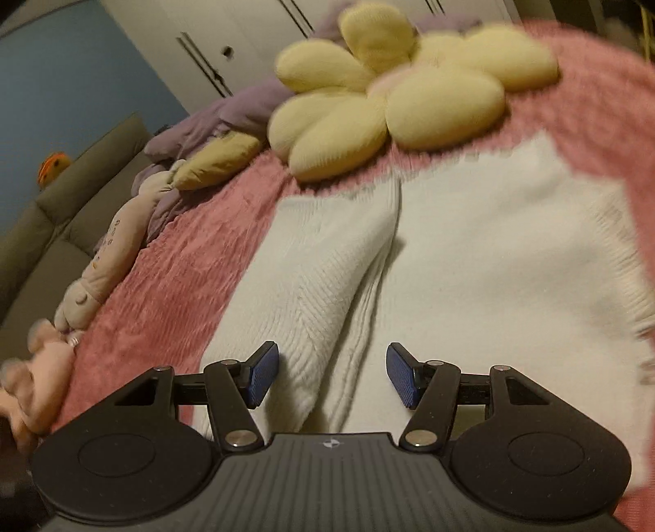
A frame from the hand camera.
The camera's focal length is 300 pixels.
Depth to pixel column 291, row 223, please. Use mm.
About 252 millimeters from the camera.
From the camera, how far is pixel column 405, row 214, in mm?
The depth is 234 millimeters.
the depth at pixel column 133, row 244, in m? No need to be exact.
About 0.76 meters.
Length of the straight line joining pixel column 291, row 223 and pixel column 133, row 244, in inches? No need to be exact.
Just about 29 inches.
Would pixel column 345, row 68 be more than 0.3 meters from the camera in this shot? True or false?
true
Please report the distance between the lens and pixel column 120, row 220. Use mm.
Estimated at 750 millimeters.
